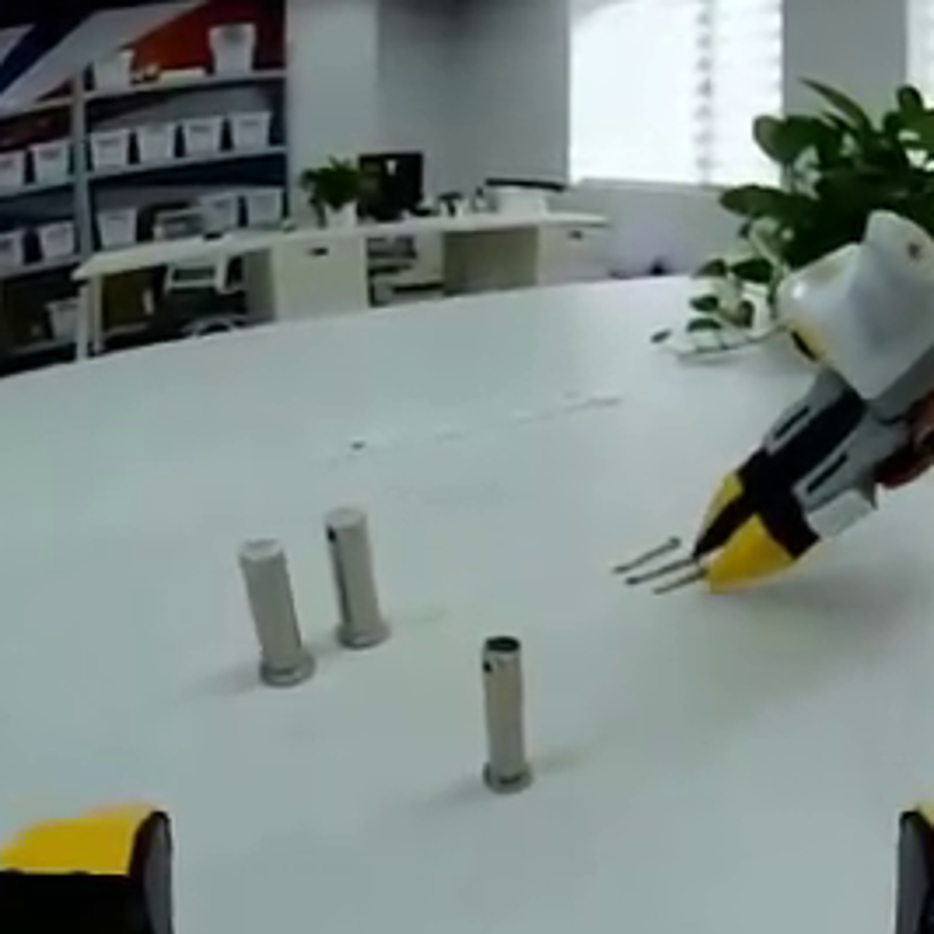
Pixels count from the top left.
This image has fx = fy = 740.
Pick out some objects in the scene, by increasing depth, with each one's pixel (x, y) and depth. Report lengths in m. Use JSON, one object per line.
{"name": "metal cylinder", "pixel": [505, 764], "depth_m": 0.261}
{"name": "metal cylinder", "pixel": [285, 659], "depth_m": 0.316}
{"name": "metal cylinder", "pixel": [362, 624], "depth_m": 0.344}
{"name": "white desk", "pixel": [313, 271], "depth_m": 2.944}
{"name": "white storage bin", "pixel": [50, 162], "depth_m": 3.897}
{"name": "white storage bin", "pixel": [110, 148], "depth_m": 4.069}
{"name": "white storage bin", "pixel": [232, 47], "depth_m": 4.274}
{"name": "white storage bin", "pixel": [201, 138], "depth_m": 4.361}
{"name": "white storage bin", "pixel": [250, 131], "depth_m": 4.503}

